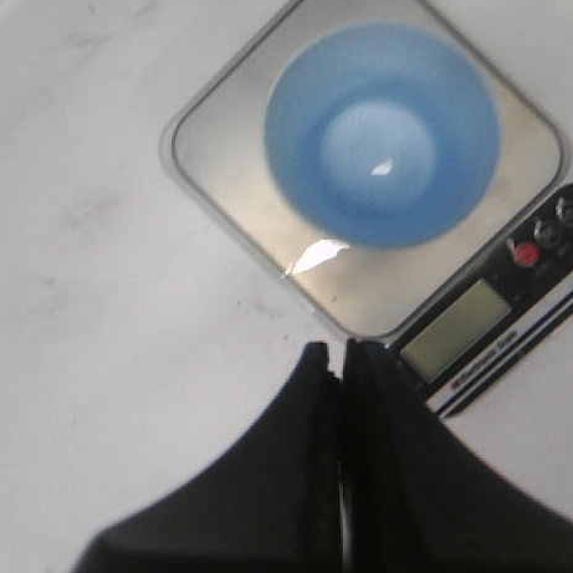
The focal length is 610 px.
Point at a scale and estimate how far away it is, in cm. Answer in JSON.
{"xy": [459, 300], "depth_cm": 29.3}
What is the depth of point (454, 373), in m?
0.295
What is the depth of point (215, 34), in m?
0.317
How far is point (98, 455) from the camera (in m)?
0.325
